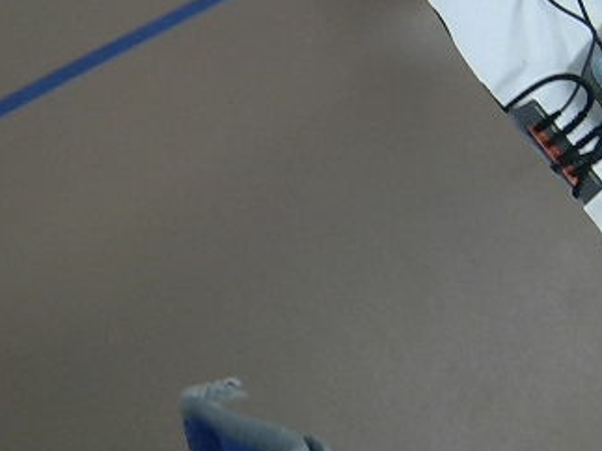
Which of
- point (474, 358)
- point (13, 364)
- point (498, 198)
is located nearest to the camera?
point (13, 364)

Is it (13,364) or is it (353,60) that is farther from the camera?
(353,60)

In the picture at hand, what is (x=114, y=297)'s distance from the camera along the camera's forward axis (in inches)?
18.71

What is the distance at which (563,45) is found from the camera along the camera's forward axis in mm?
756

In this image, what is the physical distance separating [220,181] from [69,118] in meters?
0.098

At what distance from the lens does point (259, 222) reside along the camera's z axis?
20.41 inches

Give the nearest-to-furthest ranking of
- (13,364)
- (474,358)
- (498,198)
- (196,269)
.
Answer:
(13,364) < (196,269) < (474,358) < (498,198)

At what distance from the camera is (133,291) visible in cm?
48.0

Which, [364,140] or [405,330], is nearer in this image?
[405,330]

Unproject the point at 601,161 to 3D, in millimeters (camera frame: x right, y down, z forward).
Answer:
(236, -51, 704)

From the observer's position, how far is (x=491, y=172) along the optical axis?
581 millimetres

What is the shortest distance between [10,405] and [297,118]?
0.811ft

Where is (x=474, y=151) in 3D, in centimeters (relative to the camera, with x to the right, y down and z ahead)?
(11.4, -4.9, 58.3)

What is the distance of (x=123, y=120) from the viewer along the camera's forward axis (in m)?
0.514

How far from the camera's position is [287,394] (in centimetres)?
48.8

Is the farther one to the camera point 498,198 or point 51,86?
point 498,198

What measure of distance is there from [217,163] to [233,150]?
0.014 meters

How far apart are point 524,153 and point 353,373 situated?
0.201 m

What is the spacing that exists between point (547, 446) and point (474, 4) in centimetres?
38.3

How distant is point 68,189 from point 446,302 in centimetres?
23.8

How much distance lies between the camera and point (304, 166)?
0.541 metres

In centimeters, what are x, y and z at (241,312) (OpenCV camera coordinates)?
(-3.4, 5.0, 49.6)

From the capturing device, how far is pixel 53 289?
1.529 feet
